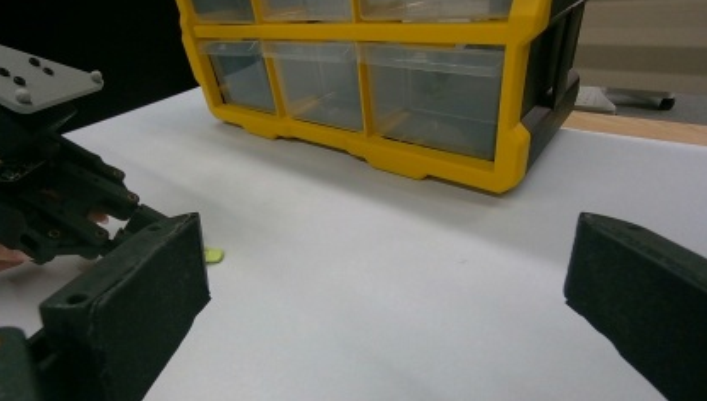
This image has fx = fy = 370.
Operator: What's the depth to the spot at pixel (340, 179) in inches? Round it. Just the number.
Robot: 13
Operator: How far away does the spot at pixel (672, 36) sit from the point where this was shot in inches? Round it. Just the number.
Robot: 32
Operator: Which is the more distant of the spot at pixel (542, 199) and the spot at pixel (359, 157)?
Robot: spot at pixel (359, 157)
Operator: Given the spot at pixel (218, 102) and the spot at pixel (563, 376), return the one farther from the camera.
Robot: spot at pixel (218, 102)
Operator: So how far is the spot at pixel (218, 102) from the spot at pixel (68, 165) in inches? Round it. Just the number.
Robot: 10
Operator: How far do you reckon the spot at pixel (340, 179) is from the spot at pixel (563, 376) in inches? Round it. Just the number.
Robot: 8
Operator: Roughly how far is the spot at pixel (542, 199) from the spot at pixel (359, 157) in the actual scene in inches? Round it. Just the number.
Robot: 6
